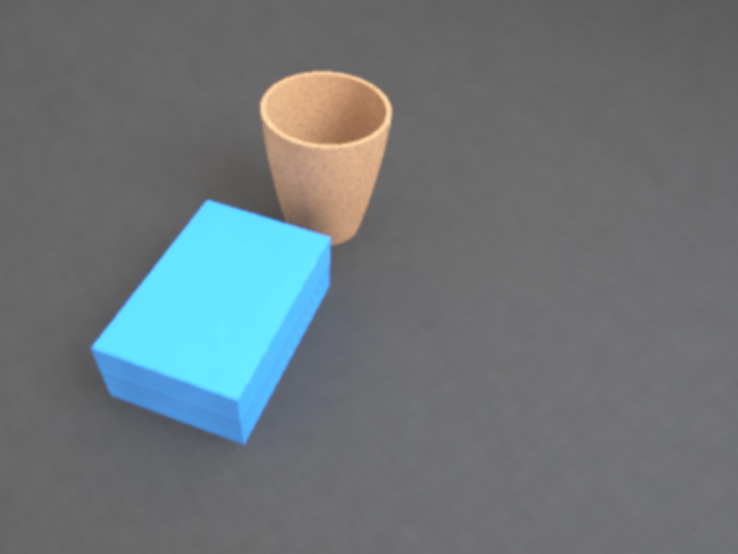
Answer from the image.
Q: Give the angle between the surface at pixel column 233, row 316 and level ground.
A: 0°
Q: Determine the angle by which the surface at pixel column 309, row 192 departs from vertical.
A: 8°
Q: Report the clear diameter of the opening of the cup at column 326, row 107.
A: 57 mm
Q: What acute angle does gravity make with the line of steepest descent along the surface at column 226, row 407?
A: 0°
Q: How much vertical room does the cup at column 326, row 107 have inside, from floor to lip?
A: 67 mm
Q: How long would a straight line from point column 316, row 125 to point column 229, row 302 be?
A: 123 mm
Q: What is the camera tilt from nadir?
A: 43°
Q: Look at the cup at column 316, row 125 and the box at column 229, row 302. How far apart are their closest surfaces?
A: 19 mm
